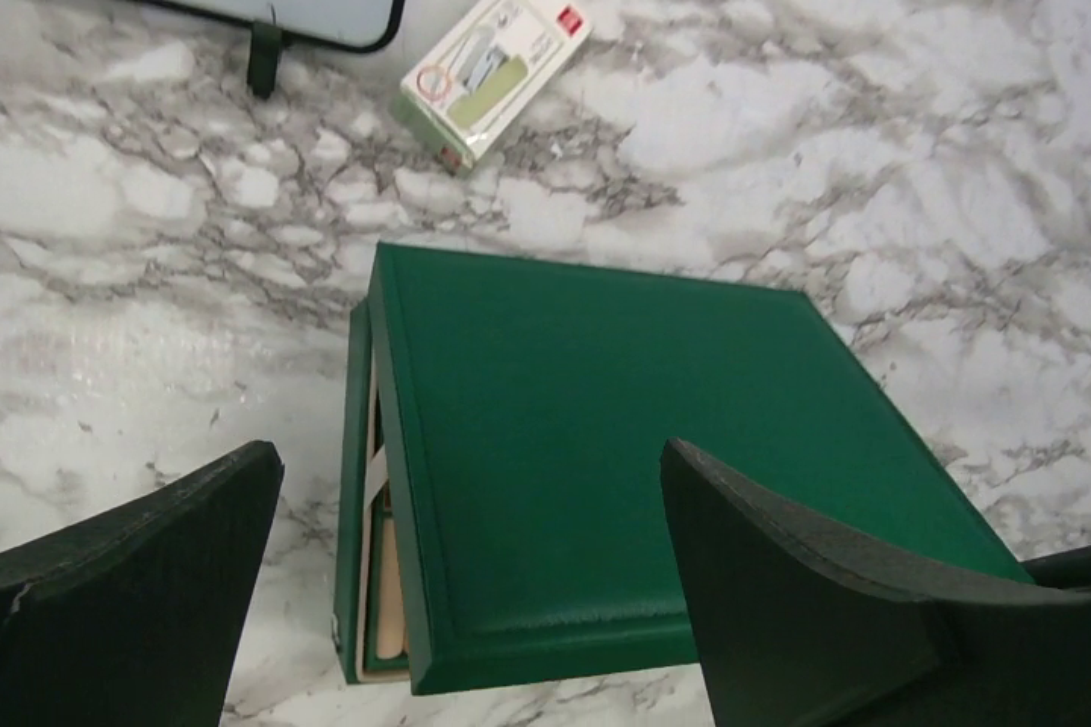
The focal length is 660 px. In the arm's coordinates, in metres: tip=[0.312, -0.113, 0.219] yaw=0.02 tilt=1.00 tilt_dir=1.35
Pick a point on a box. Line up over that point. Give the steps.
Box: pixel (473, 82)
Spot straight below the gripper: (399, 445)
Error right in the picture ≈ 0.056 m
Error up in the picture ≈ 0.181 m
Picture right, in the arm's axes = (cos(yaw), sin(yaw)) = (cos(0.02), sin(0.02)) = (1.000, 0.020)
Picture up, in the arm's axes = (-sin(yaw), cos(yaw)) = (-0.020, 1.000)
Move = error right × picture right + error up × picture up = 0.056 × (1.000, 0.020) + 0.181 × (-0.020, 1.000) = (0.052, 0.182) m
Goal = tip + move = (0.312, -0.113) + (0.052, 0.182) = (0.364, 0.069) m
Distance to move = √(0.052² + 0.182²) = 0.189 m
Lined up before the move (within 0.02 m)? 0.189 ≥ 0.02, so no
